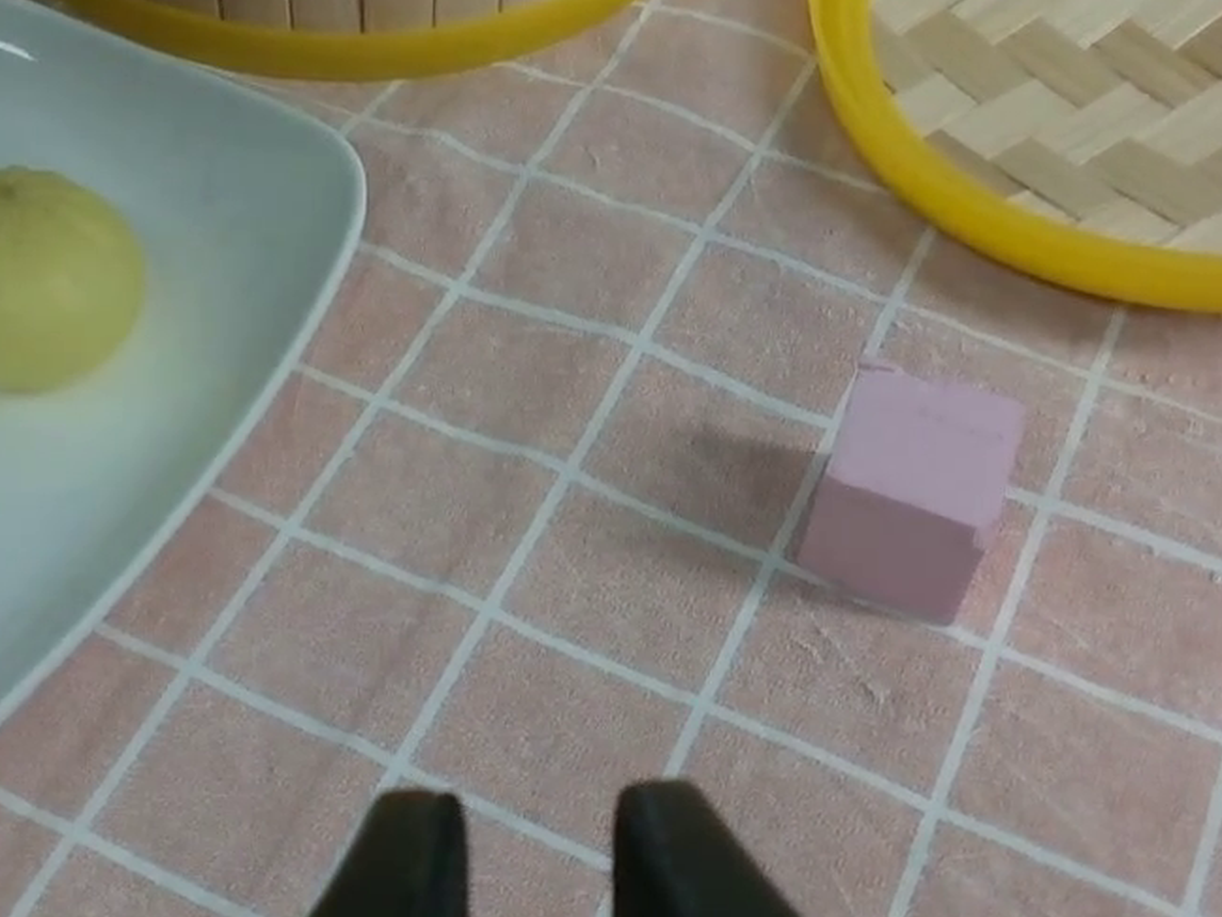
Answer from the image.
Prompt: Swinging the camera right or left: which one points it more at the pink cube at 908,501?
Response: right

Prompt: Looking at a transparency of this image from the side where it reads correctly, is the yellow bun at 14,251 to the right or left?
Response: left

Prompt: Listing them right to left as the camera sees them, which should I name first, the pink cube at 908,501 or the yellow bun at 14,251?
Response: the pink cube

